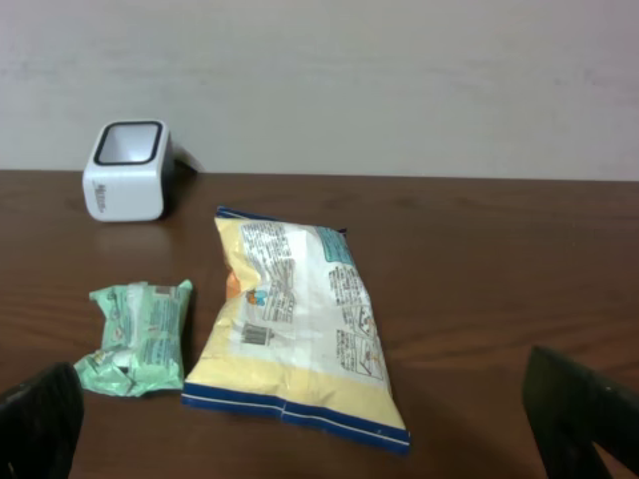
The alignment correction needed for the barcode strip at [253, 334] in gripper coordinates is 1.0 in left and 3.7 in down.
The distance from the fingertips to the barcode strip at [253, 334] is 6.8 in.
